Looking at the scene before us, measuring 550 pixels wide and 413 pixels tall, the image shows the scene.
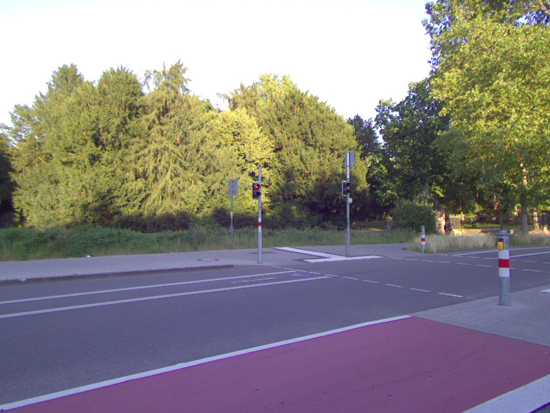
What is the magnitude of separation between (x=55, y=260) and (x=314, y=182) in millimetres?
29049

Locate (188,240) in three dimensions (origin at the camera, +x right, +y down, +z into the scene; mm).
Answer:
(-4094, 1546, 17556)

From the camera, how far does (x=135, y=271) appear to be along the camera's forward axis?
10.9 meters

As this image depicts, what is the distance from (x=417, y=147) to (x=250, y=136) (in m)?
22.9

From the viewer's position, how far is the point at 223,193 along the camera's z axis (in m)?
34.3

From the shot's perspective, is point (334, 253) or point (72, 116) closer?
point (334, 253)

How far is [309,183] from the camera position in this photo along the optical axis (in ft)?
123

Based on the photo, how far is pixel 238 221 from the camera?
34.6 meters

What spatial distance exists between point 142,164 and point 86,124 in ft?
22.3

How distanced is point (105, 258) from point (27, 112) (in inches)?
1407

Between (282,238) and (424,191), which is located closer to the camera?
(282,238)

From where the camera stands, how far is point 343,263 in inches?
519

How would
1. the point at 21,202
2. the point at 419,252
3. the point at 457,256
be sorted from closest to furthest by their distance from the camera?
the point at 457,256 → the point at 419,252 → the point at 21,202

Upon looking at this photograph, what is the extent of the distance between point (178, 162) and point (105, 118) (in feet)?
25.2

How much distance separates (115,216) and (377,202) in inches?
1524

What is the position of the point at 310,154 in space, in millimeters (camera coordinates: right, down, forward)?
(3508, -5020, 38329)

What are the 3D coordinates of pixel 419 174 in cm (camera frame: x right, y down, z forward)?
(1775, -385, 4864)

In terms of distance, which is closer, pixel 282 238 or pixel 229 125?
pixel 282 238

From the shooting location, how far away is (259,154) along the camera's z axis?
1496 inches

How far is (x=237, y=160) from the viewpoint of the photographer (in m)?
38.7

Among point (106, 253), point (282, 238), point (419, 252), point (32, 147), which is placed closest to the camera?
point (106, 253)

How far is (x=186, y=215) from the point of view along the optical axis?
1324 inches

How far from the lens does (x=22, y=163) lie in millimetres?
38743
